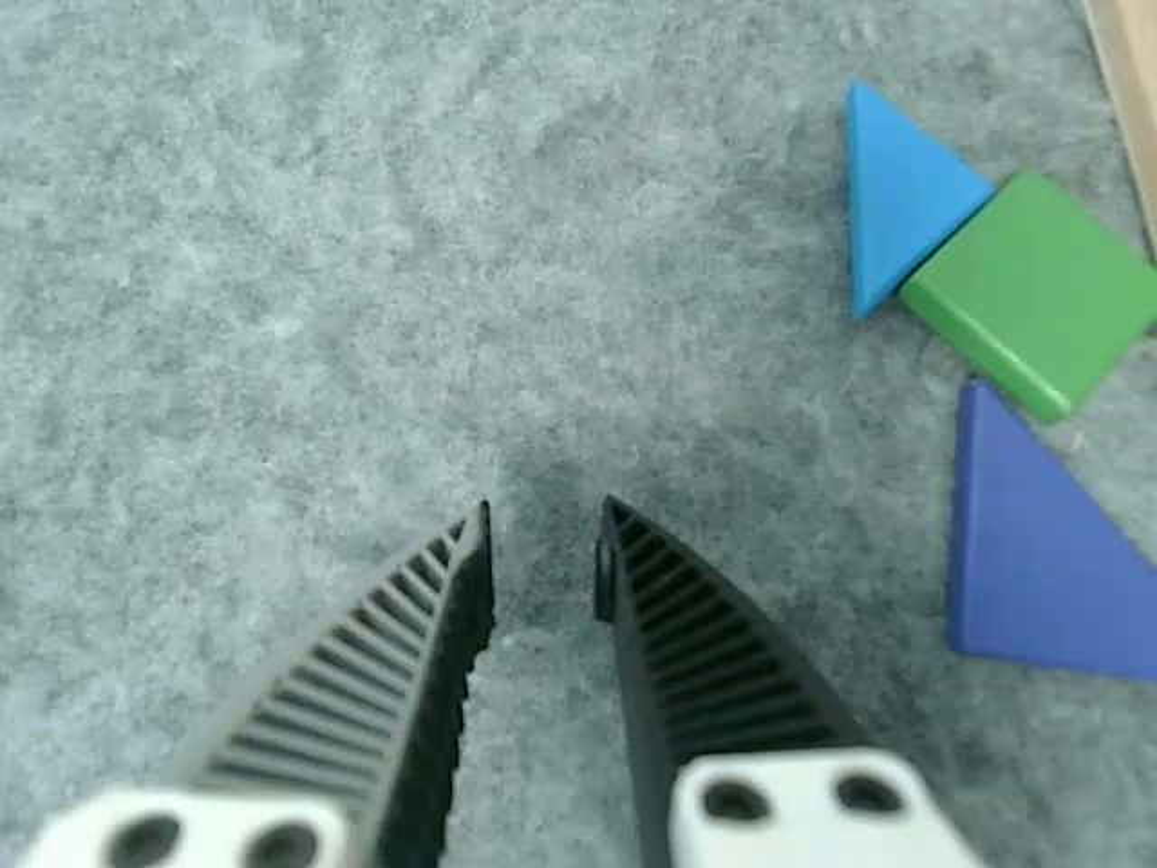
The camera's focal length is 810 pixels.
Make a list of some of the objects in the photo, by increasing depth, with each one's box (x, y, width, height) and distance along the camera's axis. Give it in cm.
- blue triangle block: [949, 383, 208, 297]; 13.7 cm
- green square block: [900, 172, 257, 251]; 14.3 cm
- blue triangle block: [848, 81, 146, 237]; 15.2 cm
- wooden tray: [1085, 0, 72, 251]; 15.8 cm

